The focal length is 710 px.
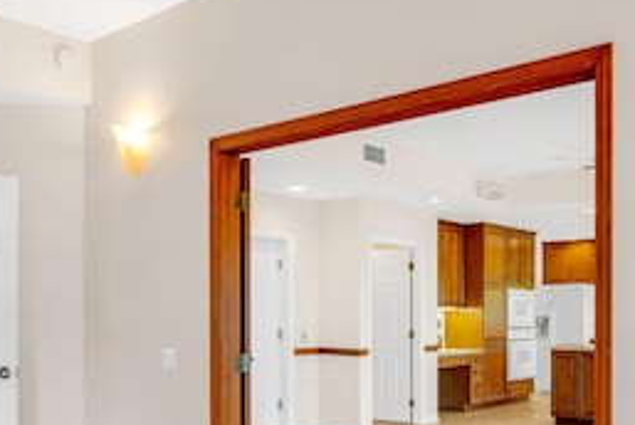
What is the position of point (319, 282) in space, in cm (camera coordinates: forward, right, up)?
(781, 6, -80)

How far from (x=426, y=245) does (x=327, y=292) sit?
1.38m

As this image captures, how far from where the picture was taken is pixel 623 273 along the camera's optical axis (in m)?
2.12

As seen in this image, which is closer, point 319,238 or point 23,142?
point 23,142

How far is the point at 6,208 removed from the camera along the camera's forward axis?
4.43m

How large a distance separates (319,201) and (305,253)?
23.2 inches

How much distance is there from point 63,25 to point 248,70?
142cm

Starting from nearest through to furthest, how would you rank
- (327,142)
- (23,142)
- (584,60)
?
(584,60), (23,142), (327,142)

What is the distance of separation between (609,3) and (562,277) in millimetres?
8708

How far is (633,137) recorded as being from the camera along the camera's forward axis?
215 cm

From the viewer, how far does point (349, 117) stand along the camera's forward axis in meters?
3.04

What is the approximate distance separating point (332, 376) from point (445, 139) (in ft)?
9.55

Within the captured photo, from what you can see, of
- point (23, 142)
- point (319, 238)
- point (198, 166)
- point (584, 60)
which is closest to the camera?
point (584, 60)

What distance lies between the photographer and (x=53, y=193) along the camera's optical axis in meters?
4.54

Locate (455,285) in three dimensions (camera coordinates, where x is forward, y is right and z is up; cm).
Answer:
(885, 179, -95)

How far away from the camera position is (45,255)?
4483 mm

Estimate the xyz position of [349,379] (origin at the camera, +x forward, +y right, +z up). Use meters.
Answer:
(7.43, 0.37, -1.80)

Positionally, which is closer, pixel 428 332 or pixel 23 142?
pixel 23 142

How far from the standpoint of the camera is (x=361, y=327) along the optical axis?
7.47m

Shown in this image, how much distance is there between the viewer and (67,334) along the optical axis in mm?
4416

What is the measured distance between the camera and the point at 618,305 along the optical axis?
6.94ft

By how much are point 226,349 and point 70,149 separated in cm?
180
